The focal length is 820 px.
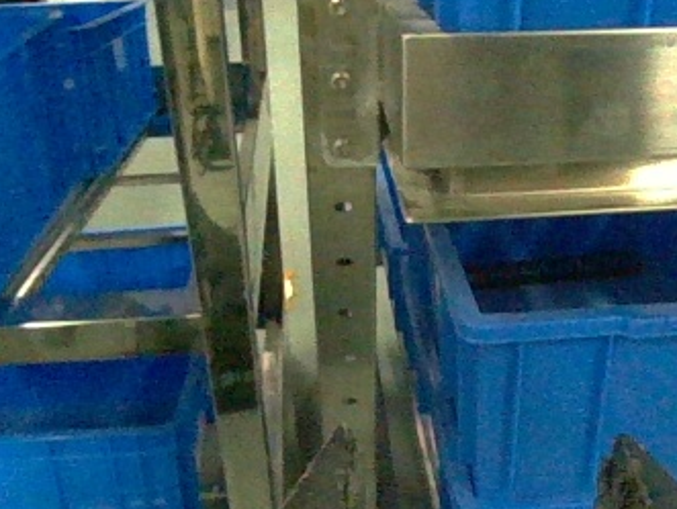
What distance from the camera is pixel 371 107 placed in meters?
0.557

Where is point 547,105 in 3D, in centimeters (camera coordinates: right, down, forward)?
(10.5, -7.6, 41.3)

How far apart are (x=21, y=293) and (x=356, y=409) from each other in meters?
0.299

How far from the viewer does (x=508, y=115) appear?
0.415m

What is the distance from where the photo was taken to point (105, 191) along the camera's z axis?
3.125ft

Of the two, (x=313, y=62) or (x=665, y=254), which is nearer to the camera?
(x=313, y=62)

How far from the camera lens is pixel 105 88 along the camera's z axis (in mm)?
932

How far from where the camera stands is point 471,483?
26.46 inches

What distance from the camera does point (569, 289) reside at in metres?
0.950

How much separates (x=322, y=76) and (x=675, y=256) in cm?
58.7

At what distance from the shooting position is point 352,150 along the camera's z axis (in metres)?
0.575

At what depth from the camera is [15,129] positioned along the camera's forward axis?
671 millimetres

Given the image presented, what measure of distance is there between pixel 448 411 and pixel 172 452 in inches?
12.78

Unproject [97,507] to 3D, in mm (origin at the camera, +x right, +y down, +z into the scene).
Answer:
(-267, 282, 913)

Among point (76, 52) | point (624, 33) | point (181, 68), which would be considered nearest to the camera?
point (624, 33)

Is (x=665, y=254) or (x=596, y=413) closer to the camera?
(x=596, y=413)

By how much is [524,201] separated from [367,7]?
0.167m

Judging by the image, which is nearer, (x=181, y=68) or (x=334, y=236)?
(x=181, y=68)

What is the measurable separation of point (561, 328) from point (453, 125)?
21.7 centimetres

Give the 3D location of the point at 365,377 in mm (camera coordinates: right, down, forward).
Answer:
(22, 103, 688)

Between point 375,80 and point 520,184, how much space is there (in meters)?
0.144

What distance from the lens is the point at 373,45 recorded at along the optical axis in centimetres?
53.2

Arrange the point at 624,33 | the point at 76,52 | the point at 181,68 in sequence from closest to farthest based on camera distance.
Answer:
the point at 624,33
the point at 181,68
the point at 76,52
